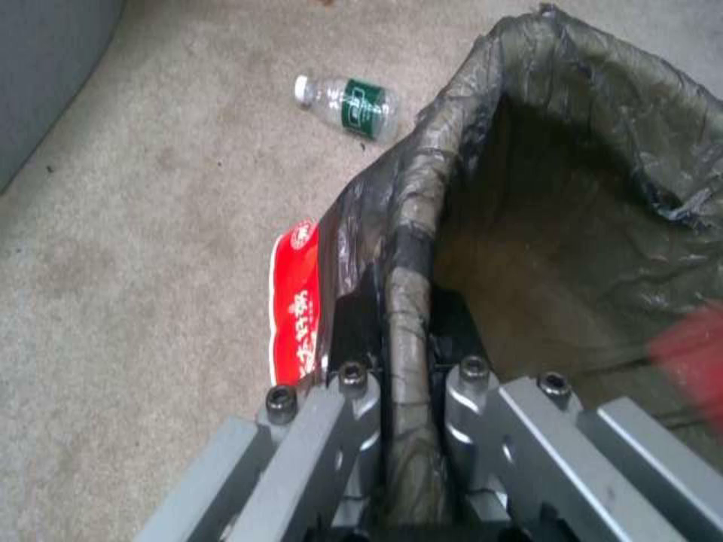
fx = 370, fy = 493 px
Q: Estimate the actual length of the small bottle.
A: approximately 173 millimetres
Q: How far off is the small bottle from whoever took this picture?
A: approximately 577 millimetres
